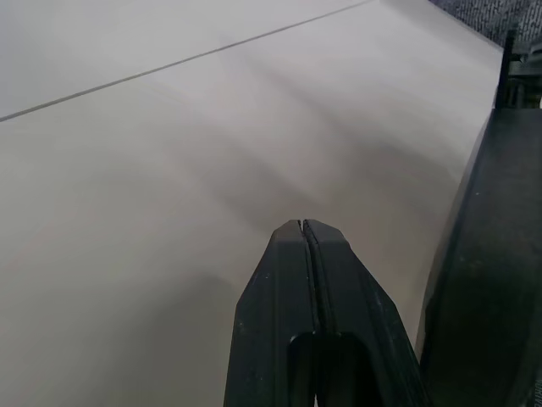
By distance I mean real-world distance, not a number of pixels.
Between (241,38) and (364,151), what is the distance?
11.5 centimetres

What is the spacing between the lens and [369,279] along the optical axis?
67 mm

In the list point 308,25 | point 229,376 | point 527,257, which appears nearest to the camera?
point 229,376

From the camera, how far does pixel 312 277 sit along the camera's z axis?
66 mm

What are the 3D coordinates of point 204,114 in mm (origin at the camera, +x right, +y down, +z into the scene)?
(-33, -45, 165)

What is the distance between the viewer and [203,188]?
0.138 meters

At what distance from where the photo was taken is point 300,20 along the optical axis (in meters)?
0.283

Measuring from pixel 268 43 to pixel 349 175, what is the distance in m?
0.123

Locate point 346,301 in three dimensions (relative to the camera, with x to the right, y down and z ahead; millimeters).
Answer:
(14, 18, 61)

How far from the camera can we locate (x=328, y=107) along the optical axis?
21.1 centimetres

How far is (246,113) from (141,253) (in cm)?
9.8

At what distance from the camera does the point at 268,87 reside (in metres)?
0.200

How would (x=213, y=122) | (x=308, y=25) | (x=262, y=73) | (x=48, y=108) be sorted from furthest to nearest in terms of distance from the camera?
(x=308, y=25) → (x=262, y=73) → (x=213, y=122) → (x=48, y=108)

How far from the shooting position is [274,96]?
0.646 ft

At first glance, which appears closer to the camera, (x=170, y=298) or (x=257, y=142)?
(x=170, y=298)

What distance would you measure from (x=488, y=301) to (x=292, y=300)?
4.3 cm

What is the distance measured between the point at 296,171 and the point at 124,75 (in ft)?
0.318

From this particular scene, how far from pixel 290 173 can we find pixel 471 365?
0.111m

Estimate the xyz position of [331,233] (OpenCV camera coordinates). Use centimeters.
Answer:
(1.4, 0.7, 7.9)

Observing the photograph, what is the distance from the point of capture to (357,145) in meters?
0.197

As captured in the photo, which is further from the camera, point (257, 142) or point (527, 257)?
point (257, 142)

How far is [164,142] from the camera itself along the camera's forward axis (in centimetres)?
14.5

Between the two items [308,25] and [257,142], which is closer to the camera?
[257,142]
